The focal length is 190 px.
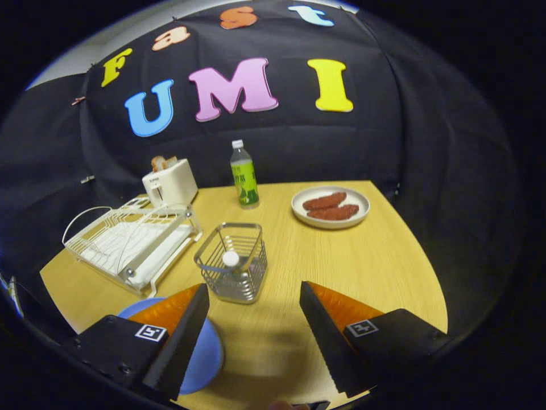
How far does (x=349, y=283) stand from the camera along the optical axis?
242mm

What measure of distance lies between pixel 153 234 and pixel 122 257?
0.388 ft

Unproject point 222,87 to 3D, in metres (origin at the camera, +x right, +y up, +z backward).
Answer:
(-0.189, 0.549, -0.587)

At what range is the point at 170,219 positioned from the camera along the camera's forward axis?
1.684 ft

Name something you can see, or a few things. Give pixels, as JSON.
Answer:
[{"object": "wire basket", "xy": [233, 261]}]

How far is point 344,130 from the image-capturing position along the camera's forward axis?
0.659 metres

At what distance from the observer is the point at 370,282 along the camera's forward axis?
0.235 meters

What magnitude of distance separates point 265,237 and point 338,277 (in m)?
0.184

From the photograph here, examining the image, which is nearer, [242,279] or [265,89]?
[242,279]

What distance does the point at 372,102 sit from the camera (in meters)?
0.582

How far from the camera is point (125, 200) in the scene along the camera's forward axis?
90.4cm

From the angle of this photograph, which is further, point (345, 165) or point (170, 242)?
point (345, 165)

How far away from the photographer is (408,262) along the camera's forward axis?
249 millimetres

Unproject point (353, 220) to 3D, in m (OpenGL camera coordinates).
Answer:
(0.169, -0.034, -0.363)

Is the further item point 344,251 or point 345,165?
point 345,165

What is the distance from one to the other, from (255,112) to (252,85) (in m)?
0.137

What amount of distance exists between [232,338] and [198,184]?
2.548ft

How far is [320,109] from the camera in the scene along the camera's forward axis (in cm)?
62.6
